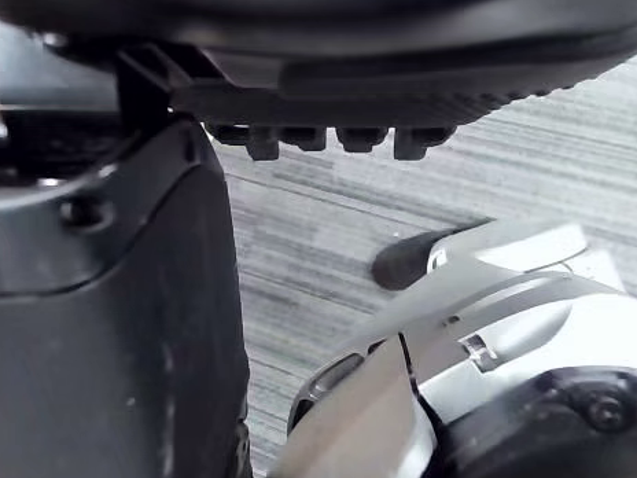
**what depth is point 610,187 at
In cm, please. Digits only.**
56.0

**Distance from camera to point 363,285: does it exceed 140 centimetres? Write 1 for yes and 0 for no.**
0

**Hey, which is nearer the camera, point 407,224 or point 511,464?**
point 511,464

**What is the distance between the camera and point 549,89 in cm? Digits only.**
6.3

